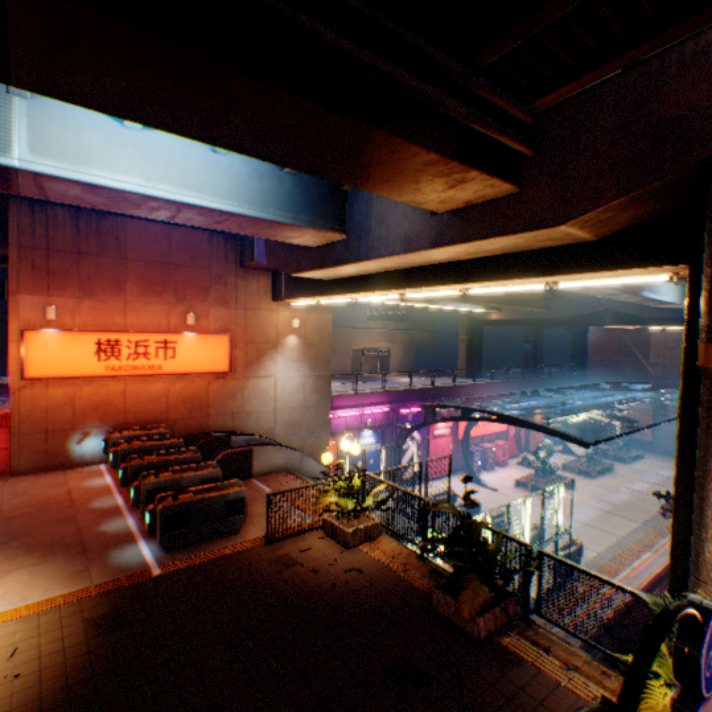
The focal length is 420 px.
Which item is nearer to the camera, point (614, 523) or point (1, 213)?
point (1, 213)

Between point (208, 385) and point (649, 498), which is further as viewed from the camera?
point (649, 498)

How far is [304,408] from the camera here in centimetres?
2037

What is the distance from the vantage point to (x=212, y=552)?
30.9 feet

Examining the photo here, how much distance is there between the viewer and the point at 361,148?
624 cm

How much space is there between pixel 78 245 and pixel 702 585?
18.3m

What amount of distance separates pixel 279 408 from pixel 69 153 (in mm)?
13194

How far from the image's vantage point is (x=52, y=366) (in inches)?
563

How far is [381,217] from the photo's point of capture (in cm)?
1071

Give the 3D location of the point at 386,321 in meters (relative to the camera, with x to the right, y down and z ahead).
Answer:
(4.11, -4.60, 55.92)

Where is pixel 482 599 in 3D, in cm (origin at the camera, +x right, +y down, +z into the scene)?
(199, 378, 658)

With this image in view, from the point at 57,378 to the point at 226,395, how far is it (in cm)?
584

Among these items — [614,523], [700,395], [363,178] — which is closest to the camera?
[700,395]

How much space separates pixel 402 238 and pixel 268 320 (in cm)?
1027

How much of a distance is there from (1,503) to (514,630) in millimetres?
13142

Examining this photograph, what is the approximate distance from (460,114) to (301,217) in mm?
5805

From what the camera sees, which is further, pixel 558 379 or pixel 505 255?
pixel 558 379

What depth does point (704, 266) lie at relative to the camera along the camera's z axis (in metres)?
5.94

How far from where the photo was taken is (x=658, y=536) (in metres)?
23.8

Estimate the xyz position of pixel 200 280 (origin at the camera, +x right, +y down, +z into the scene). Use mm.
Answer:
(-6217, -3032, 17118)

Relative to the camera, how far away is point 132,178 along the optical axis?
8.74m

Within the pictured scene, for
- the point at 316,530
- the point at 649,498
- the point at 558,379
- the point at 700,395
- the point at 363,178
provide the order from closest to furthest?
the point at 700,395
the point at 363,178
the point at 316,530
the point at 649,498
the point at 558,379

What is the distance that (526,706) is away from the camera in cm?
565
